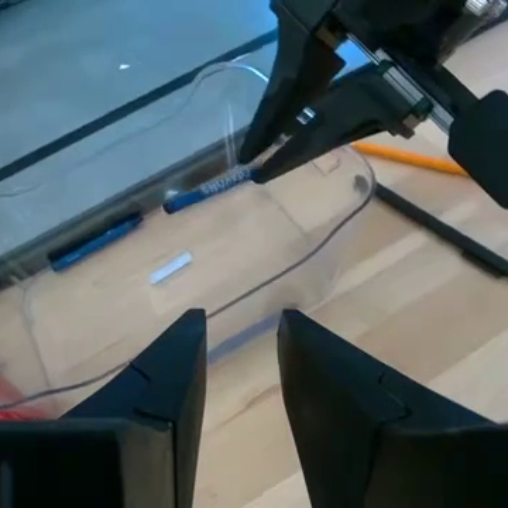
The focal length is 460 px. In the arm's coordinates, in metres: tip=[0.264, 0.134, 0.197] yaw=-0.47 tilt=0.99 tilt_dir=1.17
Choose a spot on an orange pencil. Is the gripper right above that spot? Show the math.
Orange pencil: at (378, 150)
Spot straight below the gripper: (252, 491)
Gap right in the picture ≈ 0.130 m
Gap up in the picture ≈ 0.268 m
Picture right, in the arm's axes = (cos(yaw), sin(yaw)) = (cos(-0.47), sin(-0.47)) = (0.892, -0.453)
Picture up, in the arm's axes = (-sin(yaw), cos(yaw)) = (0.453, 0.892)
Move = gap right × picture right + gap up × picture up = 0.130 × (0.892, -0.453) + 0.268 × (0.453, 0.892) = (0.237, 0.180) m
New position = tip + move = (0.264, 0.134) + (0.237, 0.180) = (0.501, 0.314) m
Length of the move = √(0.237² + 0.180²) = 0.298 m
Lined up (within 0.02 m)? 0.298 ≥ 0.02, so no
